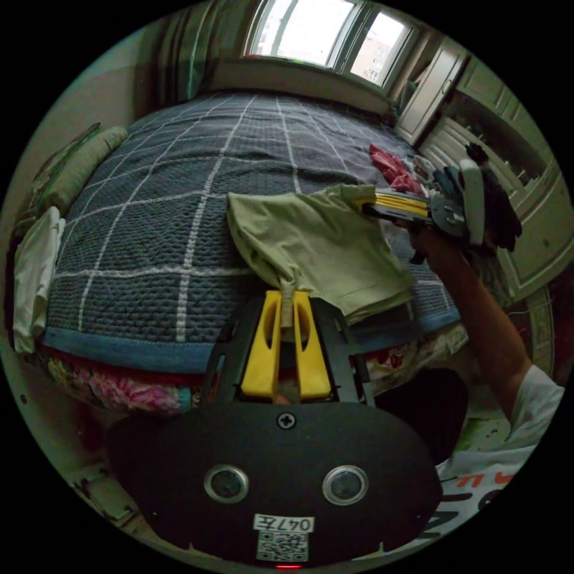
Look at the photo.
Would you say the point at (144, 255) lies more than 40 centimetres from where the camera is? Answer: No.
